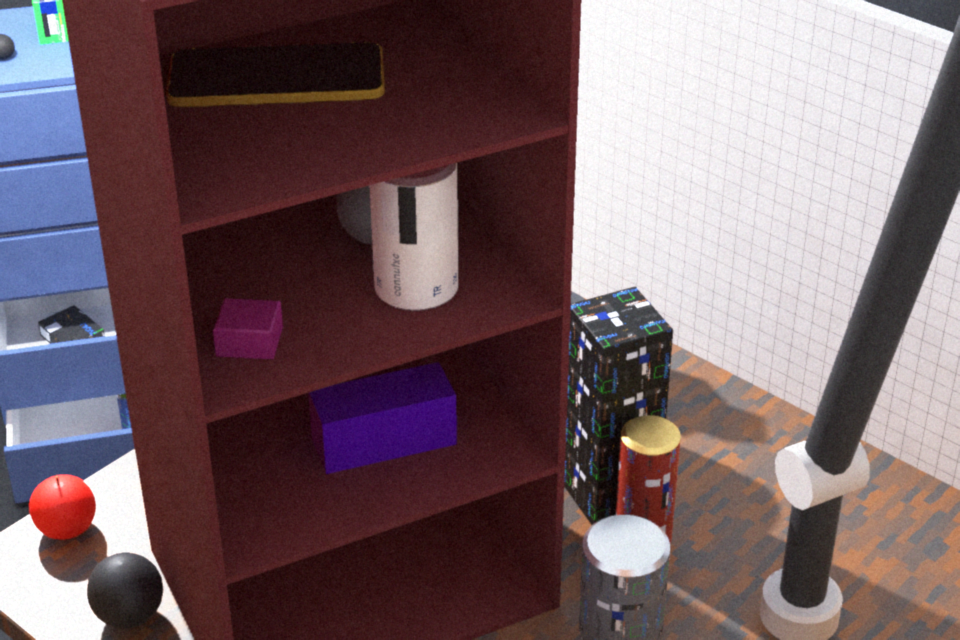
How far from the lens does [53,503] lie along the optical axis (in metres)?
1.598

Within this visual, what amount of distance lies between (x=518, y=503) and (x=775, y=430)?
1.078ft

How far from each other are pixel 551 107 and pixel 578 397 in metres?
0.393

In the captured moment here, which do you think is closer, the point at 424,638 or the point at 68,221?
the point at 424,638

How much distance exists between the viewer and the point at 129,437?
279.0cm

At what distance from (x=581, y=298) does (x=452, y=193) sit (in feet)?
1.353

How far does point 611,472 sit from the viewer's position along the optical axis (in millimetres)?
1603

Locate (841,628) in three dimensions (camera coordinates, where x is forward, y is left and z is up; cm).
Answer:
(154.1, -32.0, -27.3)

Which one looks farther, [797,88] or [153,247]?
[797,88]

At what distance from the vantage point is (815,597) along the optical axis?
4.943ft

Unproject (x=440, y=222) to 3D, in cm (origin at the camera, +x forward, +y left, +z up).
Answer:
(130.7, 3.0, 7.3)

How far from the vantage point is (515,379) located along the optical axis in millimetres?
1489

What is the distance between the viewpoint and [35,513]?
1.604 metres

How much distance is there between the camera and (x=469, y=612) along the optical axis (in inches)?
60.94

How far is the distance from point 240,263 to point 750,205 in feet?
1.801

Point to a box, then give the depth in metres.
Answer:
(611, 389), 1.541 metres

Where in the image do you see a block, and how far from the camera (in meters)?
[248,328], 1.292 meters

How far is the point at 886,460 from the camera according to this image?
1.718 metres

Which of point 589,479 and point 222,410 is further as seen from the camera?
point 589,479
